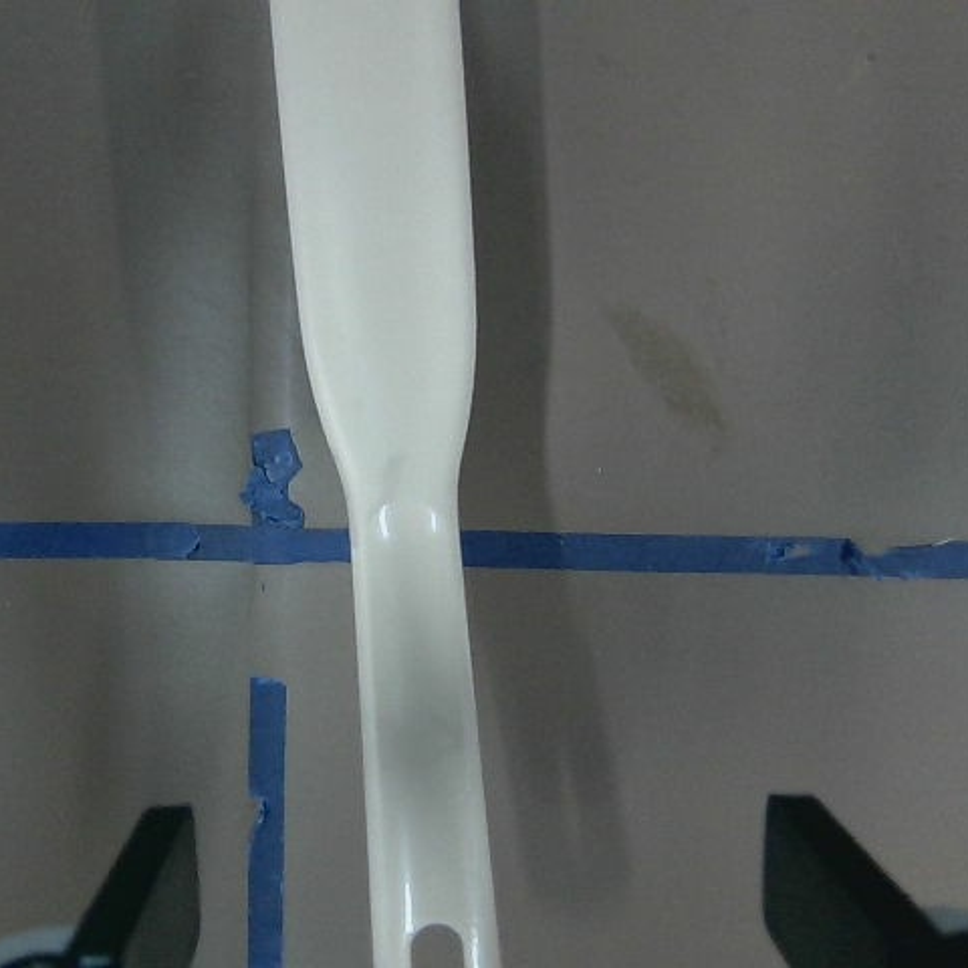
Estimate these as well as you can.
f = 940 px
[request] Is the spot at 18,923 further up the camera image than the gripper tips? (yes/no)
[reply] No.
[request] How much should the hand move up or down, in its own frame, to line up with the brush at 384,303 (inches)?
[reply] Go 3.6 in up.
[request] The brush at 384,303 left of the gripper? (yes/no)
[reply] yes
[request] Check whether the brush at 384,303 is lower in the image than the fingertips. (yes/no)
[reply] No.
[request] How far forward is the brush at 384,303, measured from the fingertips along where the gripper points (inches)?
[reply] I'd say 1.8 in.
